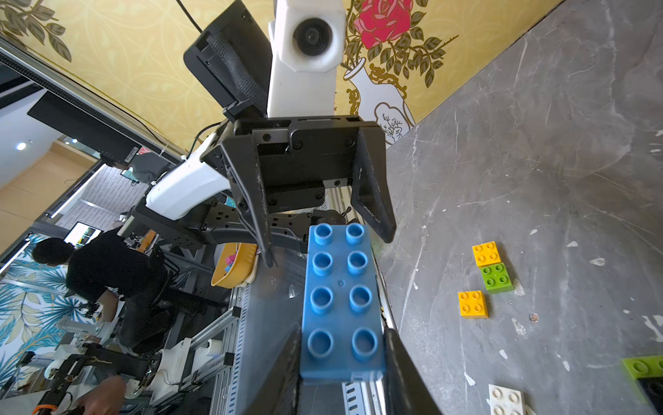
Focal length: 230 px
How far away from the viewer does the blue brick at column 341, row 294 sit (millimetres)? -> Roughly 96 mm.
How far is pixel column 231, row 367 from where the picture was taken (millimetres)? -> That's 643 mm.
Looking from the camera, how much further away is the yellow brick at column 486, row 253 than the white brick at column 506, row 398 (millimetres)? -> 84 mm, approximately.
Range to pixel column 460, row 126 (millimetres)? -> Maybe 529 mm.
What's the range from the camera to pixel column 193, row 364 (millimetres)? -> I'd say 723 mm.
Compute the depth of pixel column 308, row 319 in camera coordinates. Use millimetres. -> 90 mm, roughly.
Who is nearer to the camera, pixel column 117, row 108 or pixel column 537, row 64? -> Pixel column 537, row 64 is the nearer one.
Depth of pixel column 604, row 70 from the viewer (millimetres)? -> The camera is 385 mm from pixel column 604, row 70.
